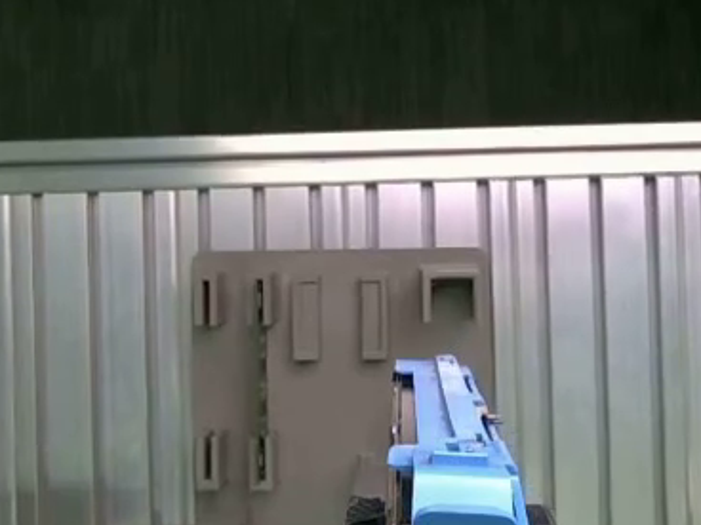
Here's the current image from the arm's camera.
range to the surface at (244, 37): 135.8 cm.
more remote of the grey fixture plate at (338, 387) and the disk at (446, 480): The grey fixture plate.
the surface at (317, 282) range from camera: 52.2 cm.
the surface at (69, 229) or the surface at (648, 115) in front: The surface at (69, 229).
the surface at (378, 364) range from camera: 52.7 cm.
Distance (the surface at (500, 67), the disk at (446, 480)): 128.7 cm.
